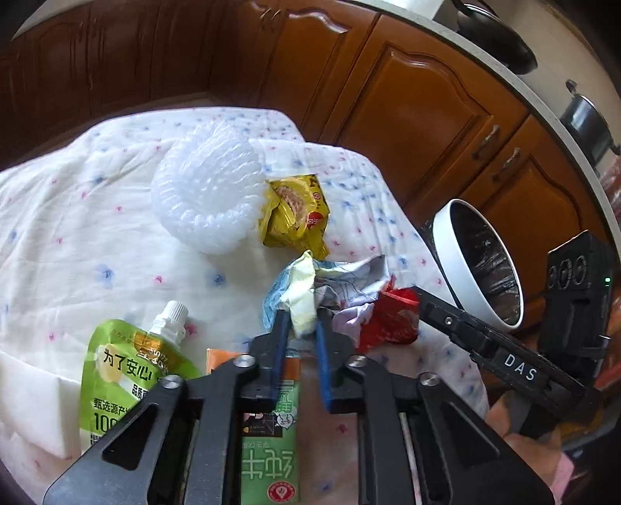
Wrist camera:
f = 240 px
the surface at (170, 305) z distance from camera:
0.12 m
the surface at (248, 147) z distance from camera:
0.13 m
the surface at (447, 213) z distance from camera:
0.24 m
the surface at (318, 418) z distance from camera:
0.12 m
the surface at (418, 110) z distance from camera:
0.46 m
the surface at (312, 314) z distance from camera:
0.11 m
